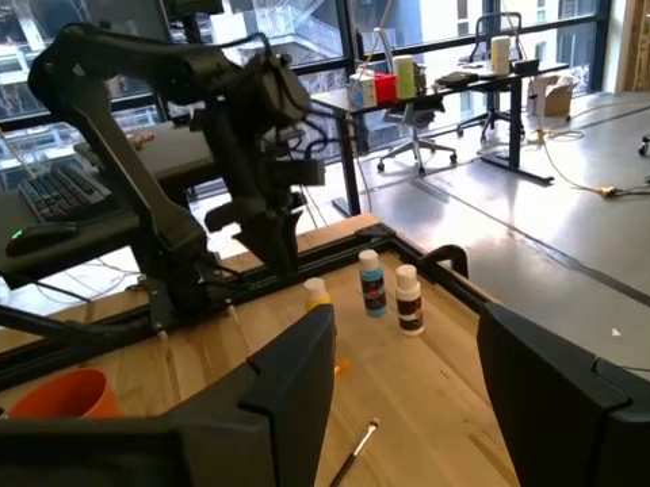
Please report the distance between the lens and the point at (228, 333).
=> 2.2 feet
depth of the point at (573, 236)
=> 7.7 feet
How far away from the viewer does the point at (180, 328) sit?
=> 2.4 feet
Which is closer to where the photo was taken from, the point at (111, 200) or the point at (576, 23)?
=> the point at (111, 200)
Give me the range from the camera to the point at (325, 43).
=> 11.8 feet
